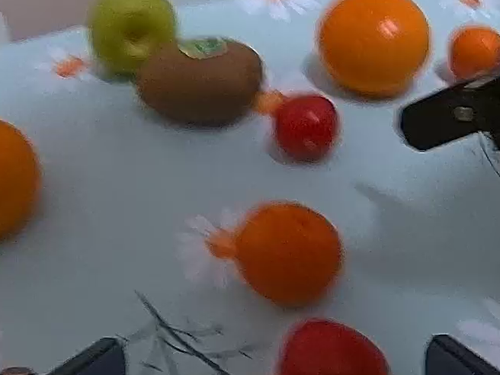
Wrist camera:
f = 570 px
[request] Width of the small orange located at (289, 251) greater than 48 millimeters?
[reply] No
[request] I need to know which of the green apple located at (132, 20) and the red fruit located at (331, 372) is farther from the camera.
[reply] The green apple
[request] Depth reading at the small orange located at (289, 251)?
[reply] 191 millimeters
